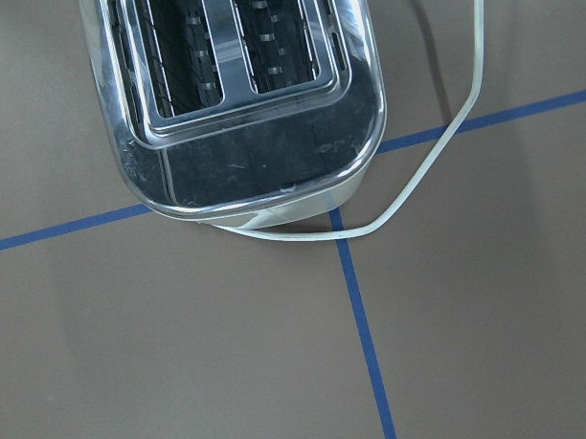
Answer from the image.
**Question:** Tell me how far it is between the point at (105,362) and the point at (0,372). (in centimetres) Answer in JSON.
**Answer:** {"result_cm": 11}

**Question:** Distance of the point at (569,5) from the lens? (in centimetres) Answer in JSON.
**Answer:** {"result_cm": 40}

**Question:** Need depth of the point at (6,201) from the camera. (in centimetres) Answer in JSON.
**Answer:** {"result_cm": 45}

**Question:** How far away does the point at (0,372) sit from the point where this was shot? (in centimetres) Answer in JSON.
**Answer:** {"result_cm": 44}

